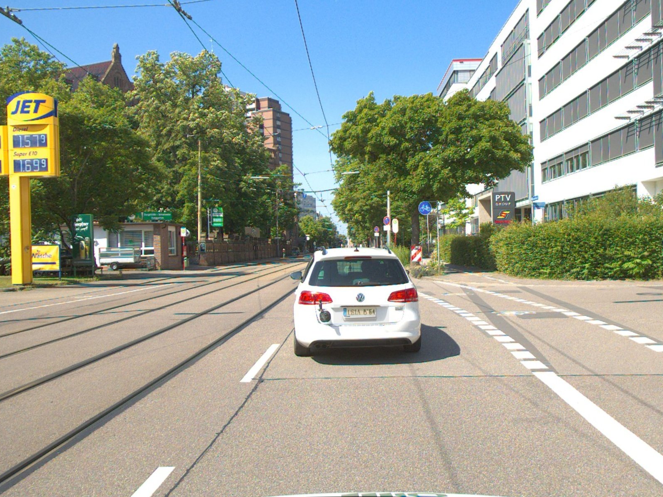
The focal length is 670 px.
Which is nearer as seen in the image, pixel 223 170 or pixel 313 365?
pixel 313 365

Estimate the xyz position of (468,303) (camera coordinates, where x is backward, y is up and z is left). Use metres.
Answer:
(-16.32, -1.28, -3.38)

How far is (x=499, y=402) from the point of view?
6529mm

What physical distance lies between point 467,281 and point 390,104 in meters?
15.5

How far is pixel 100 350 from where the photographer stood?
10.6 m

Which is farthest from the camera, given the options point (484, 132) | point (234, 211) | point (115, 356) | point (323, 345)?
point (234, 211)

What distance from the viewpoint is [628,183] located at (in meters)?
35.2

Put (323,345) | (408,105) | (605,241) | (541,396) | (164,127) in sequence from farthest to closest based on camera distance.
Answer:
(164,127) → (408,105) → (605,241) → (323,345) → (541,396)

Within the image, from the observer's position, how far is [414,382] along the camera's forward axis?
7.41 m

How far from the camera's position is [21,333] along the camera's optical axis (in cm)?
1377

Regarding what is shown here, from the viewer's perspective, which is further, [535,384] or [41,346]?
[41,346]

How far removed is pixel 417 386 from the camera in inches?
293

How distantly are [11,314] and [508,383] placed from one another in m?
15.8

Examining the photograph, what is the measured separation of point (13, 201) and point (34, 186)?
4.19 ft

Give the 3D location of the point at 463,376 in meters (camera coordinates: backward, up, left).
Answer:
(-7.77, -1.43, -1.54)

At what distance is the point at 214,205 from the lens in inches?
2582

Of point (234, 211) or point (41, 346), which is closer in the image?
point (41, 346)

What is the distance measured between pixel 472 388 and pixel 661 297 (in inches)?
412

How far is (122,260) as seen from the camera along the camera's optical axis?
160 ft

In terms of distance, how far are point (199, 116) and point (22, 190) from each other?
44.4 m

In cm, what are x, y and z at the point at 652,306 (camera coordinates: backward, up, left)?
(-1382, -117, -675)

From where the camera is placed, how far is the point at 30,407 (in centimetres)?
686

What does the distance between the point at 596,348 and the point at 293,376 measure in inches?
172
